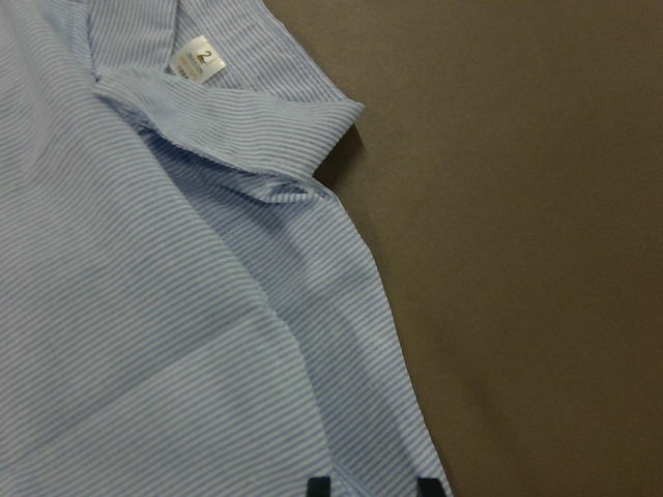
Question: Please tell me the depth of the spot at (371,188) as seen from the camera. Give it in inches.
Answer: 8.7 in.

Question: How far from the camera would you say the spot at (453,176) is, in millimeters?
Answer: 220 mm.

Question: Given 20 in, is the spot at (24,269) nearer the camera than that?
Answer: Yes.

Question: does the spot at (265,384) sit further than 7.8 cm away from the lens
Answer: Yes.

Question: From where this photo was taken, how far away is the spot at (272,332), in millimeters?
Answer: 179 mm.

